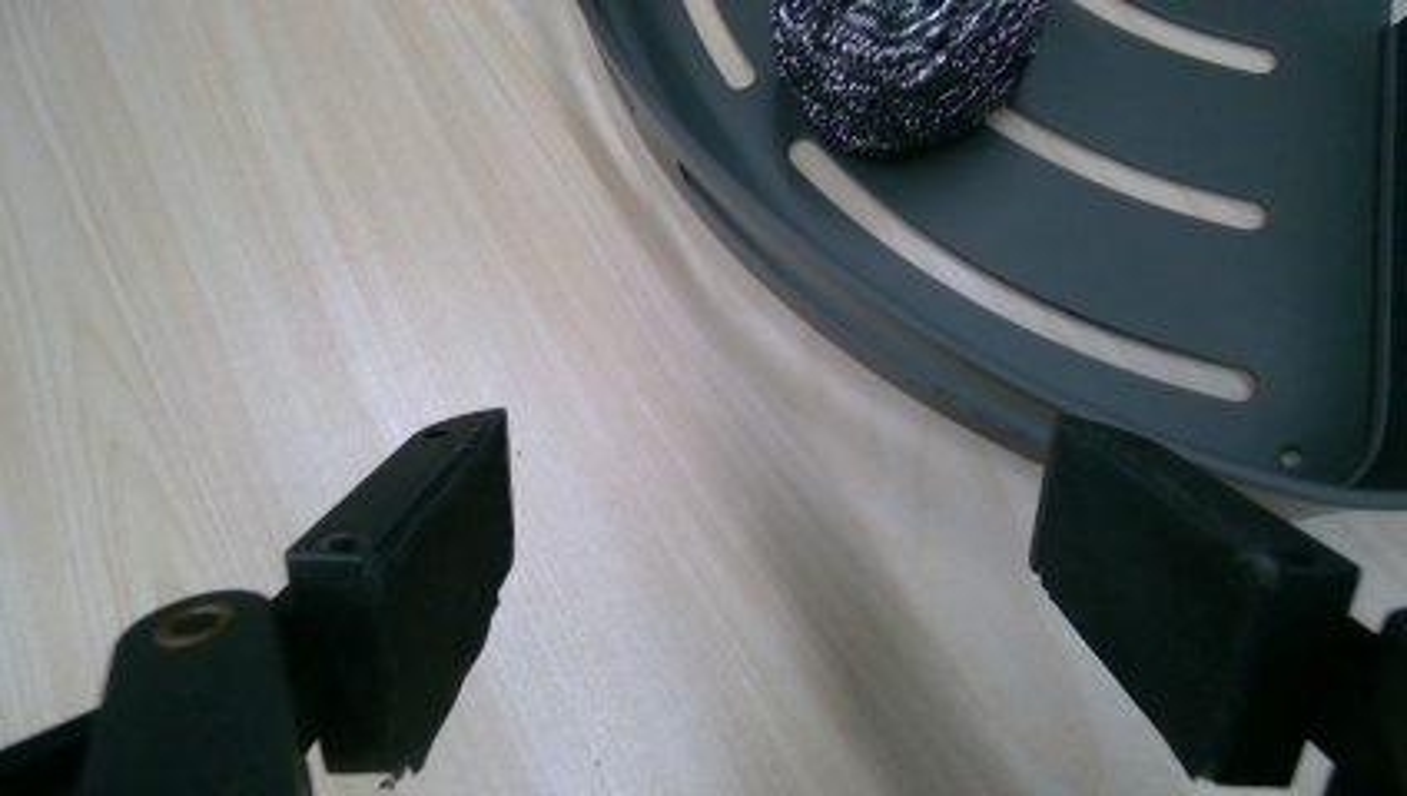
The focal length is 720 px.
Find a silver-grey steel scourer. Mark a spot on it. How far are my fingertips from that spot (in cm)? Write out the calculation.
Where the fingertips would meet: at (759, 439), depth ≈ 11.2 cm
Silver-grey steel scourer: at (900, 67), depth ≈ 14.8 cm
Ahead = object depth - fingertip depth = 14.8 - 11.2 = 3.6 cm
Right of the fingertips ≈ 3.2 cm
Down from the fingertips ≈ -7.4 cm
Distance = sqrt(ahead^2 + right^2 + down^2) = sqrt(3.6^2 + 3.2^2 + (-7.4)^2) = 8.8 cm
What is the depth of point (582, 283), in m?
0.186
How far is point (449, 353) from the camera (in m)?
0.187
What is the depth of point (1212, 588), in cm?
6.8
